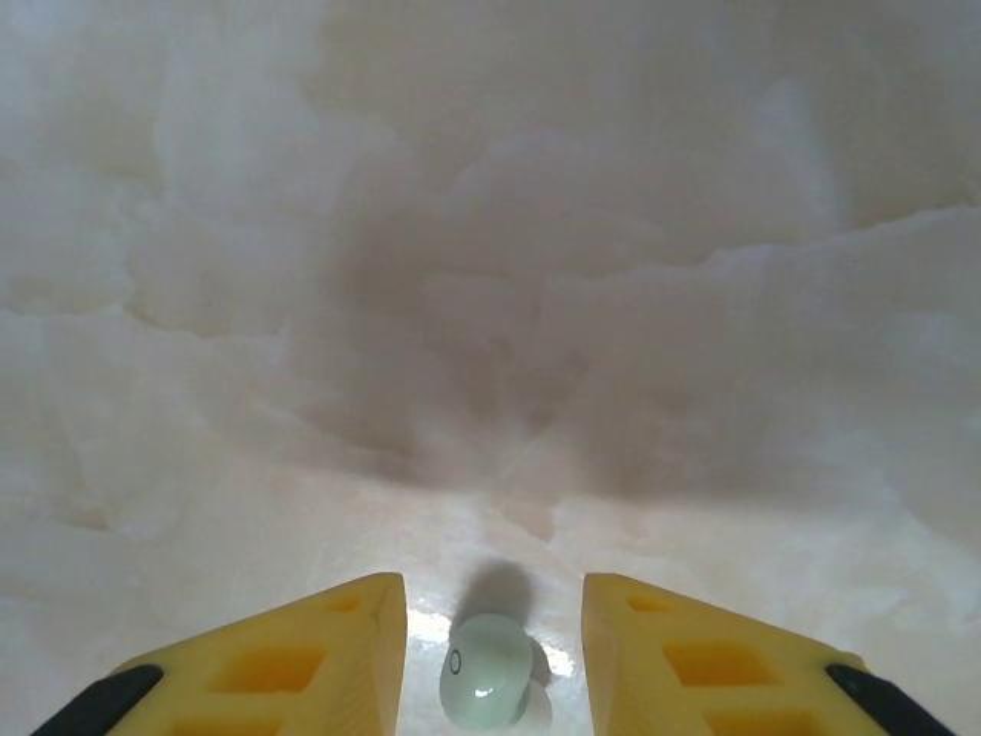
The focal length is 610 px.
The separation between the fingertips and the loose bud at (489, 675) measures 2.2 centimeters.
